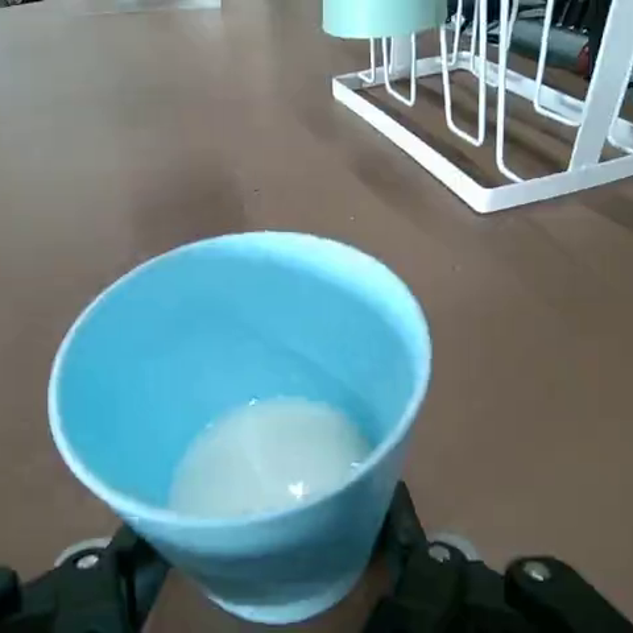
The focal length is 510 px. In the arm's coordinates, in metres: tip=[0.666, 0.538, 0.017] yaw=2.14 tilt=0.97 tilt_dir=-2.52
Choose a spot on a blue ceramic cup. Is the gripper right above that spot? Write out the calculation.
Blue ceramic cup: pixel (269, 529)
Spot straight below the gripper: (280, 497)
Gap right in the image ≈ 0.008 m (as if seen from straight overhead; perspective puts the point's pixel left of the landing spot)
Gap up in the image ≈ -0.043 m
Image right, in the arm's axes = (cos(yaw), sin(yaw)) = (cos(2.14), sin(2.14)) = (-0.539, 0.842)
Image up, in the arm's axes = (-sin(yaw), cos(yaw)) = (-0.842, -0.539)
Move = gap right × image right + gap up × image up = 0.008 × (-0.539, 0.842) + (-0.043) × (-0.842, -0.539) = (0.032, 0.030) m
Target = tip + move = (0.666, 0.538) + (0.032, 0.030) = (0.698, 0.568) m
Distance to move = √(0.032² + 0.030²) = 0.044 m
Lined up (within 0.02 m)? 0.044 ≥ 0.02, so no
